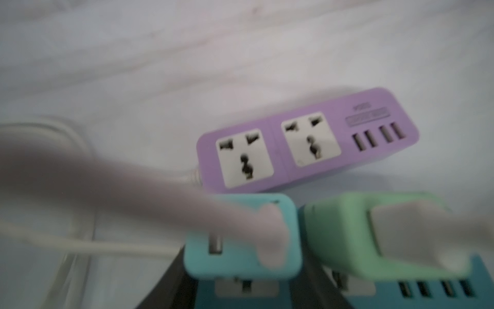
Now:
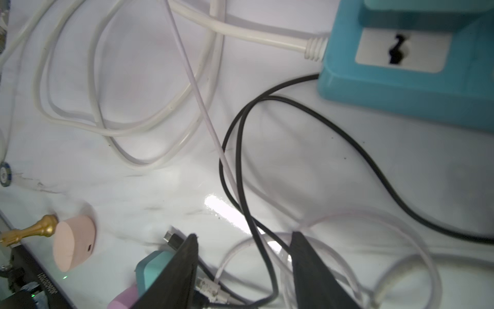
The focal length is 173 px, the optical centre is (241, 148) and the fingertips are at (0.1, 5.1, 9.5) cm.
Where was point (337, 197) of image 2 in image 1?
out of view
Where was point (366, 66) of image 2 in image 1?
[225, 299]
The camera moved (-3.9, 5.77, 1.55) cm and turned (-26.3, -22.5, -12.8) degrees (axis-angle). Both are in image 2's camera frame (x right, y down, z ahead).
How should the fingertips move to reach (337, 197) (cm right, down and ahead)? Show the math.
Match in image 1: out of view, so can't triangulate
Depth by eye ~ 12.0 cm
Right of the camera ~ 6.7 cm
Down from the camera ~ 3.2 cm
Offset = (right, down, depth) - fingertips = (6.7, 3.2, 12.0) - (0.1, 5.1, 9.5) = (6.6, -1.9, 2.5) cm
Between the fingers? no
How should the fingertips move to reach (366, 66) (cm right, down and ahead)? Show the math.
Match in image 1: (225, 299)
Lens distortion: small, but non-square pixels can throw off triangulation
Depth by eye ~ 8.4 cm
Right of the camera ~ 6.1 cm
Down from the camera ~ -3.7 cm
Offset = (right, down, depth) - fingertips = (6.1, -3.7, 8.4) - (0.1, 5.1, 9.5) = (6.0, -8.8, -1.1) cm
Between the fingers? no
